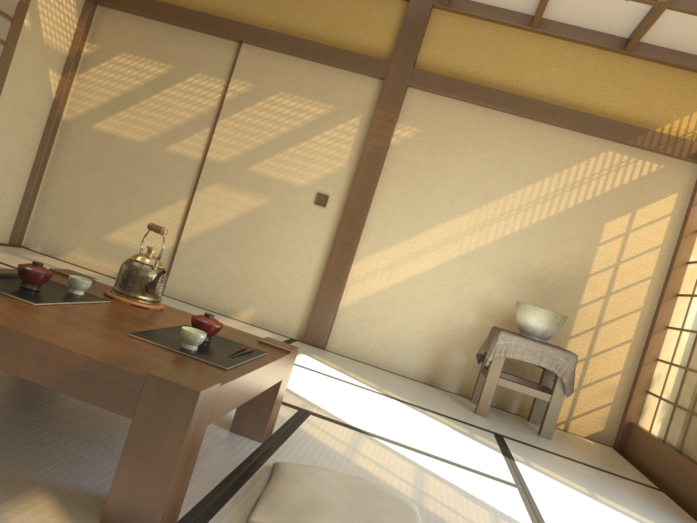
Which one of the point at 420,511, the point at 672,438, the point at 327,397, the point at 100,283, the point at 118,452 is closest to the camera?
the point at 118,452

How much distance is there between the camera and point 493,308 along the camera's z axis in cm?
472

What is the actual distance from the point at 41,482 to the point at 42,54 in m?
4.51

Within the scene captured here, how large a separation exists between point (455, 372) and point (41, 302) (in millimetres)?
3563

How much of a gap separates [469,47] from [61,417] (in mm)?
4141

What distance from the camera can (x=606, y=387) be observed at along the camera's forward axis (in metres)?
4.58

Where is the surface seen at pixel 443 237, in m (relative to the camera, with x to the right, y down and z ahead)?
(0.75, -0.19, 4.80)

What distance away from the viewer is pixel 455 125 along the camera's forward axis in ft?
15.8

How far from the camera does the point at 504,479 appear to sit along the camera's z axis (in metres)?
2.71

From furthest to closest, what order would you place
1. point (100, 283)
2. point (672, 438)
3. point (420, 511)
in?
point (672, 438) → point (100, 283) → point (420, 511)

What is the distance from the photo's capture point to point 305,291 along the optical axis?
4931mm

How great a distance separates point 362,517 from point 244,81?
4.21m

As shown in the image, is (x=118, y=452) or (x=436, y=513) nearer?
(x=118, y=452)

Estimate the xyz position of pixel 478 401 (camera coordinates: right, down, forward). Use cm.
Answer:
(88, 95, 409)

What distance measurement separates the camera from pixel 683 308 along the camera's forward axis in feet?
14.2

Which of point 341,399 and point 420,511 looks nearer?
point 420,511

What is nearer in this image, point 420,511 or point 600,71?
point 420,511

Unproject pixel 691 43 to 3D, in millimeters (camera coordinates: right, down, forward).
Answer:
(2495, -1588, 4394)

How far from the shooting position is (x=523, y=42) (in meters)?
4.78

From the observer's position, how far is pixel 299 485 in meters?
1.67

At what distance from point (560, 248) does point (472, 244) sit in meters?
0.67

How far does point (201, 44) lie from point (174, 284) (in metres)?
2.07

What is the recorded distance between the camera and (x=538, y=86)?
4749 mm
